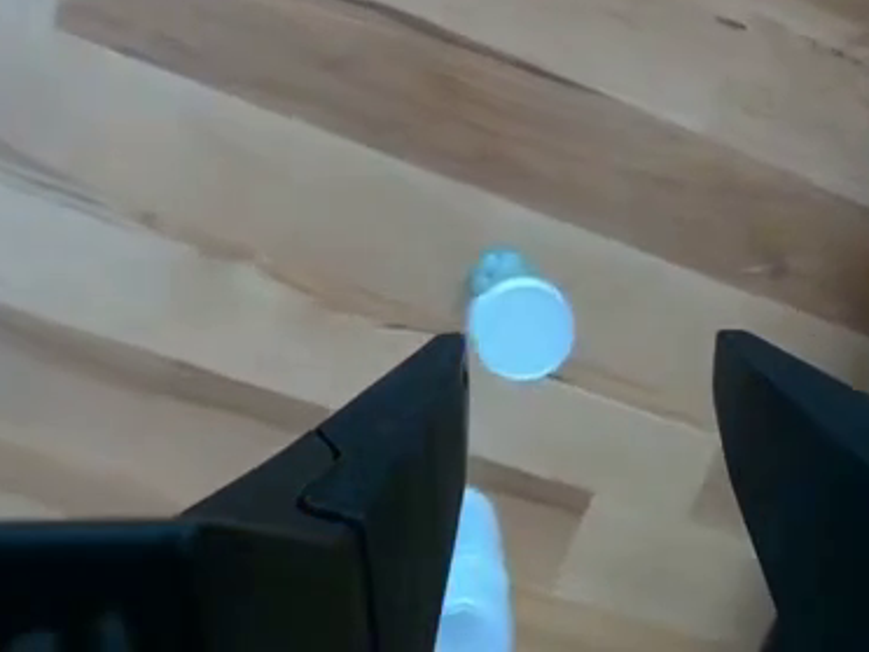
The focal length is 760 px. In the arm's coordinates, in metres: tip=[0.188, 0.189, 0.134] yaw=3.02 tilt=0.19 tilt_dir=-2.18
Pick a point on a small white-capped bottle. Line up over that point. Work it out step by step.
Small white-capped bottle: pixel (517, 326)
Spot straight below the gripper: (524, 201)
Gap right in the picture: about -0.007 m
Gap up in the picture: about -0.023 m
Picture right, in the arm's axes = (cos(yaw), sin(yaw)) = (cos(3.02), sin(3.02)) = (-0.993, 0.121)
Picture up, in the arm's axes = (-sin(yaw), cos(yaw)) = (-0.121, -0.993)
Move = gap right * picture right + gap up * picture up = -0.007 * (-0.993, 0.121) + (-0.023) * (-0.121, -0.993) = (0.010, 0.022) m
Target = tip + move = (0.188, 0.189) + (0.010, 0.022) = (0.198, 0.211) m
Distance to move = sqrt(0.010^2 + 0.022^2) = 0.024 m
Lined up already (within 0.02 m)? 0.024 >= 0.02, so no
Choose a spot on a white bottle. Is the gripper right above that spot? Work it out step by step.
White bottle: pixel (468, 578)
Spot straight below the gripper: (524, 201)
Gap right in the picture: about -0.020 m
Gap up in the picture: about -0.099 m
Picture right, in the arm's axes = (cos(yaw), sin(yaw)) = (cos(3.02), sin(3.02)) = (-0.993, 0.121)
Picture up, in the arm's axes = (-sin(yaw), cos(yaw)) = (-0.121, -0.993)
Move = gap right * picture right + gap up * picture up = -0.020 * (-0.993, 0.121) + (-0.099) * (-0.121, -0.993) = (0.032, 0.096) m
Target = tip + move = (0.188, 0.189) + (0.032, 0.096) = (0.220, 0.285) m
Distance to move = sqrt(0.032^2 + 0.096^2) = 0.101 m
Lined up (within 0.02 m)? 0.101 >= 0.02, so no
